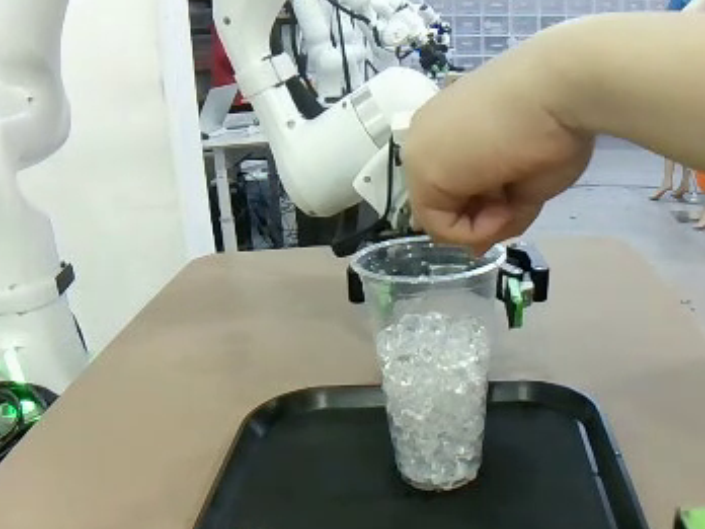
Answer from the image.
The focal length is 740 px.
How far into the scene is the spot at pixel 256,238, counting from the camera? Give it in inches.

Estimated at 144.1 inches.

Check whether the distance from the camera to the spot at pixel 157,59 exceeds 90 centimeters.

yes

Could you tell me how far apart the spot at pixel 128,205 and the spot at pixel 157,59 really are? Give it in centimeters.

roughly 39.3 centimeters

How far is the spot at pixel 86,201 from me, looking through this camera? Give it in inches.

Somewhere near 75.5 inches.

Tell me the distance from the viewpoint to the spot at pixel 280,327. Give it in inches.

28.6 inches, roughly.

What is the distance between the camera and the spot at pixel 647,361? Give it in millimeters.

Roughly 560 millimeters from the viewpoint.

